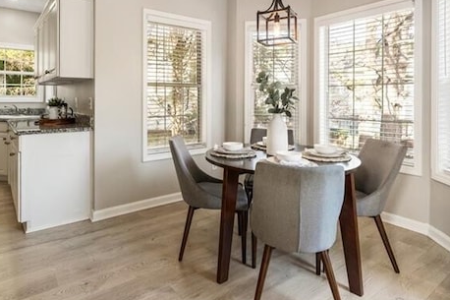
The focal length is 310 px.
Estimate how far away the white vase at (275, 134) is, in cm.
229.5
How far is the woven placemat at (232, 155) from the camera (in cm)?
221.9
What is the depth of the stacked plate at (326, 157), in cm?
211.9
